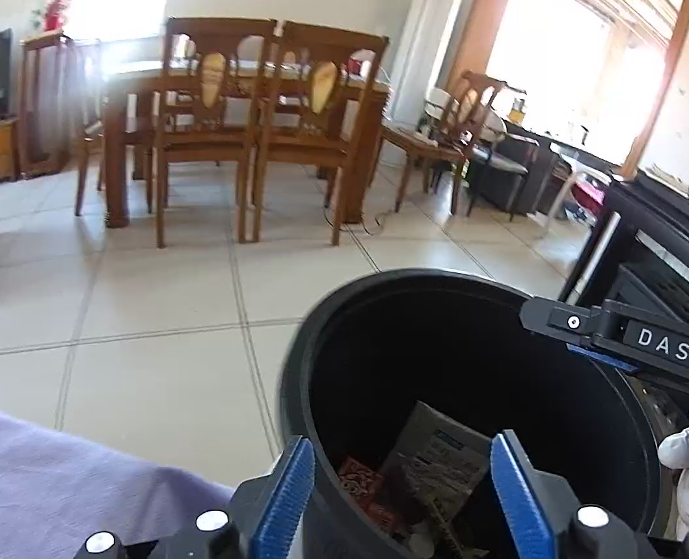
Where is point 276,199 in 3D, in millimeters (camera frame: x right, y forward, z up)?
(-406, 2348, 481)

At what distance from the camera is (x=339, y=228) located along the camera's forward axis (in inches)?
78.29

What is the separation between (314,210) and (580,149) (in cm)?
243.4

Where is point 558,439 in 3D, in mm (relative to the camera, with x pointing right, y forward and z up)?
(208, 331, -153)

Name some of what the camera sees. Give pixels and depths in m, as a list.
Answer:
- black bin (347, 325): 0.293 m
- tiled floor (164, 312): 1.351 m

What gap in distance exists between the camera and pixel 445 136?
2649 mm

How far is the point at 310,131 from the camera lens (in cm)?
177.3

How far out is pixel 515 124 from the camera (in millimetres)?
2720

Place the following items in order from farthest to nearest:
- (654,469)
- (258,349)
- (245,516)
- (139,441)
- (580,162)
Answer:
1. (580,162)
2. (258,349)
3. (139,441)
4. (654,469)
5. (245,516)

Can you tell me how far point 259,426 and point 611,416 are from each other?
3.026 feet

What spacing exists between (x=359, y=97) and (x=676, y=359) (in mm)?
1822

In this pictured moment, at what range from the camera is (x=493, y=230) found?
2.643m

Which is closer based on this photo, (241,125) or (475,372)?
(475,372)

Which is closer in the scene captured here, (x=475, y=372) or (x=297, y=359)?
(x=297, y=359)

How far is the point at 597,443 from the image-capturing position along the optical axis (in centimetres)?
28.4

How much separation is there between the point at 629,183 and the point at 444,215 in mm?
1387

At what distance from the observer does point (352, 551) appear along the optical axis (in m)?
0.147

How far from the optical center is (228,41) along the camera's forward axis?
1321 millimetres
